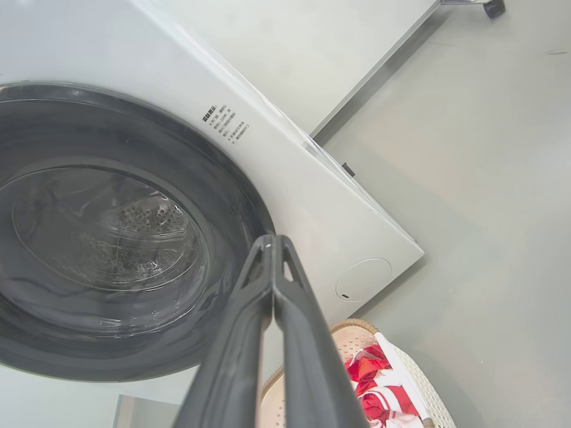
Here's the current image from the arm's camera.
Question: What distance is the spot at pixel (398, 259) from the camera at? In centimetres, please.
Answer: 56.1 centimetres, roughly.

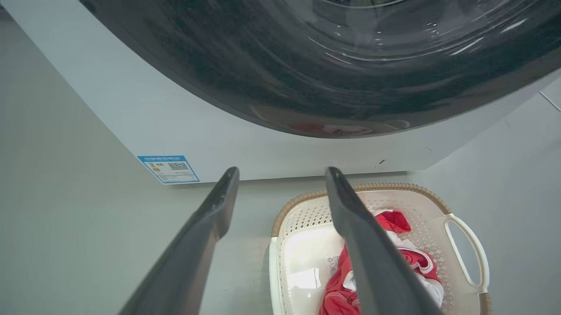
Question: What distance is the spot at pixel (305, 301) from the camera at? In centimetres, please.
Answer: 32.3 centimetres, roughly.

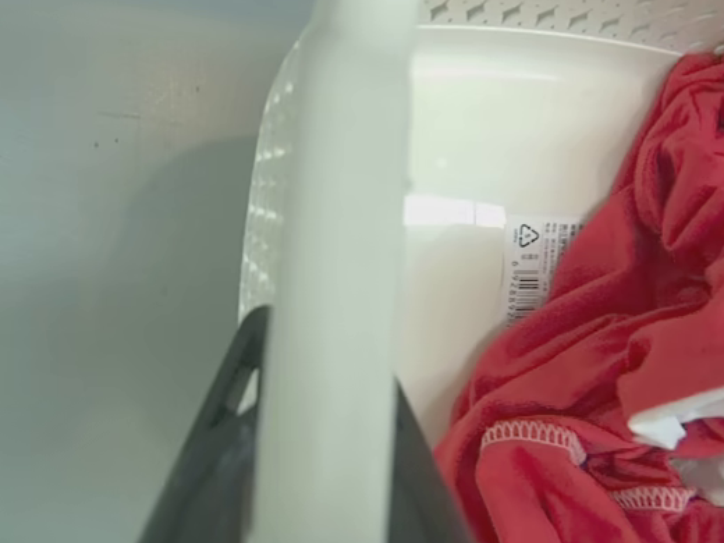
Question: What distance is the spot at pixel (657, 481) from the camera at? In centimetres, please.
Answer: 19.3 centimetres, roughly.

